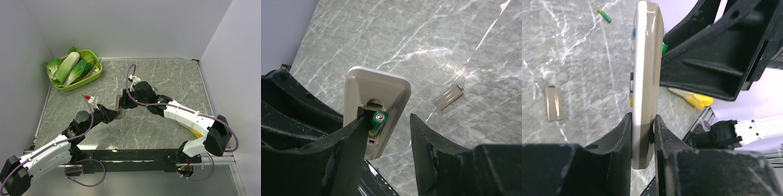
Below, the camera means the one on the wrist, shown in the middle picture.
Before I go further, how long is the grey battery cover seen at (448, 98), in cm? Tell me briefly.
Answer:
About 6.0 cm.
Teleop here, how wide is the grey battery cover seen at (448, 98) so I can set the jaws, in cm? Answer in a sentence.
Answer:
I'd put it at 2.5 cm.
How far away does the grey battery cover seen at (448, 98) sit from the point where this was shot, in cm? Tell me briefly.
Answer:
30.5 cm or so.
